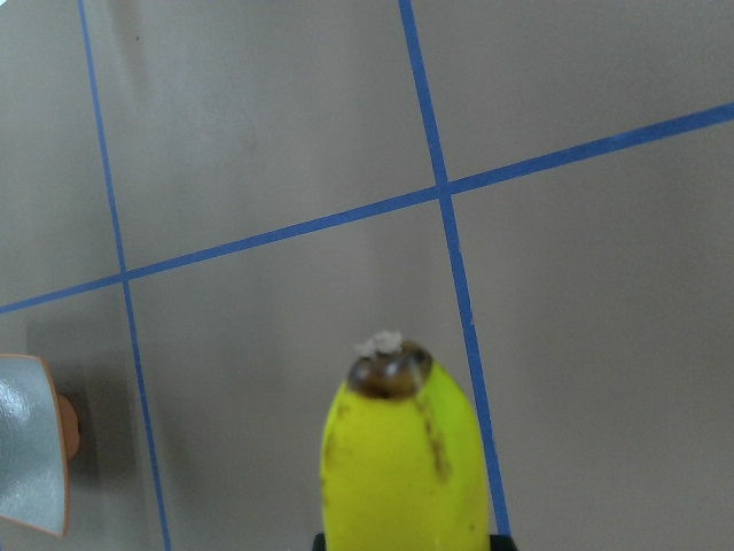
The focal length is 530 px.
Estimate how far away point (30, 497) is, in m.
0.628
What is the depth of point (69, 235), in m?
0.662
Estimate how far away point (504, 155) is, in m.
0.384
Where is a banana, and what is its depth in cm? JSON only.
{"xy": [404, 475], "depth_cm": 10.4}
